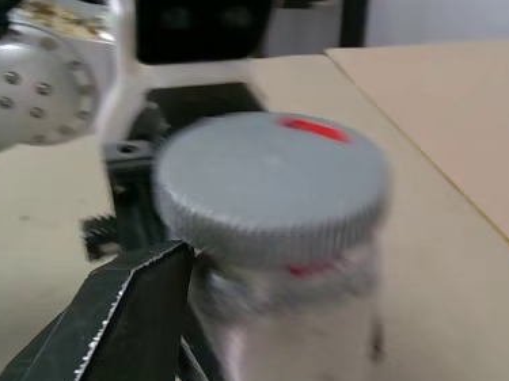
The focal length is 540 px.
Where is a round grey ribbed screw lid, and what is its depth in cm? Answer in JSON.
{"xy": [259, 189], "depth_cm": 10.3}
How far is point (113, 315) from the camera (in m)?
0.067
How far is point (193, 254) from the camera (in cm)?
10.0
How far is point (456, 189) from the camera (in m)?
0.475
